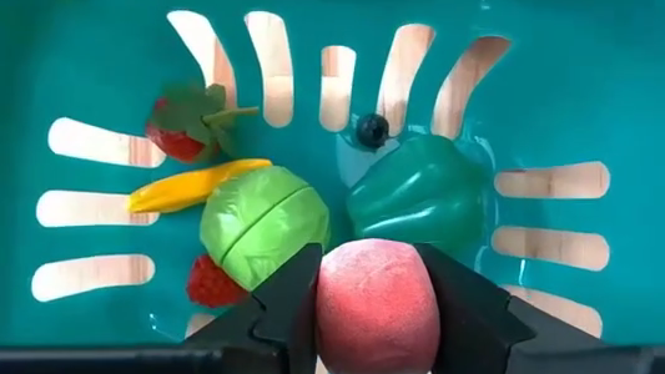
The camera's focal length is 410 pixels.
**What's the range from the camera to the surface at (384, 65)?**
Approximately 16.0 cm.

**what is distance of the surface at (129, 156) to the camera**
Approximately 17.2 cm.

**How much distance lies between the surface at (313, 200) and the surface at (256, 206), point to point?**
Approximately 2.3 cm.

